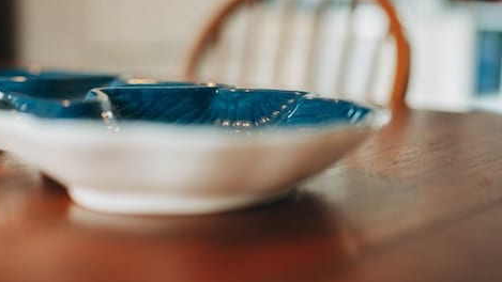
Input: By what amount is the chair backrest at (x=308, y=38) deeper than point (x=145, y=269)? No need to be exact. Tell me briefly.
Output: 91 centimeters behind.
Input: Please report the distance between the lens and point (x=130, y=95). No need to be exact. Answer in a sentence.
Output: The camera is 79 centimeters from point (x=130, y=95).
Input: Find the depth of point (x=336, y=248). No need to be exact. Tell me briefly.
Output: Estimated at 66 centimeters.
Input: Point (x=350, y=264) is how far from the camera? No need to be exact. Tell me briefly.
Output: Around 65 centimeters.
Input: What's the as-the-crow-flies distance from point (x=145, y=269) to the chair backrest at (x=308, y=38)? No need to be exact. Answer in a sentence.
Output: They're about 97 centimeters apart.
